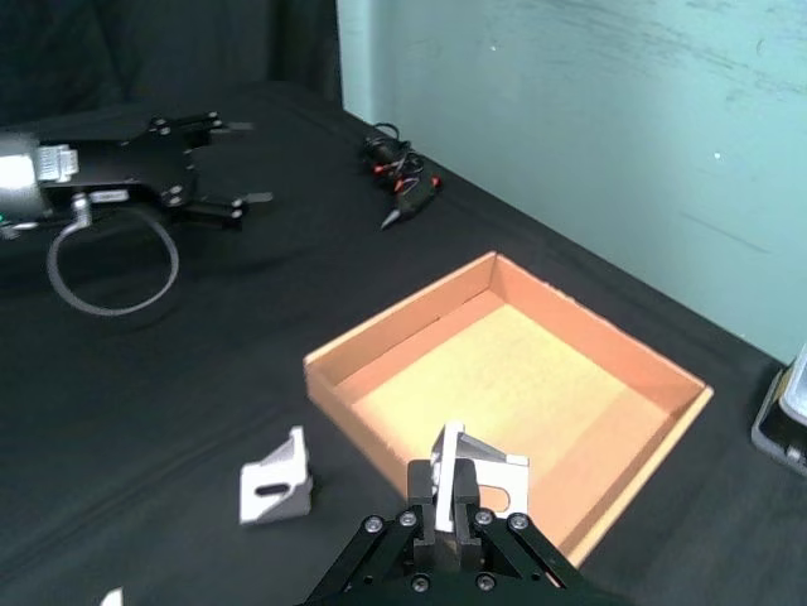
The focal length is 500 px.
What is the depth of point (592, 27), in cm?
69.5
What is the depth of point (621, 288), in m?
0.479
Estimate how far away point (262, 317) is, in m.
0.414
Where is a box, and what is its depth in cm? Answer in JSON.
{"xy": [492, 350], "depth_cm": 40.5}
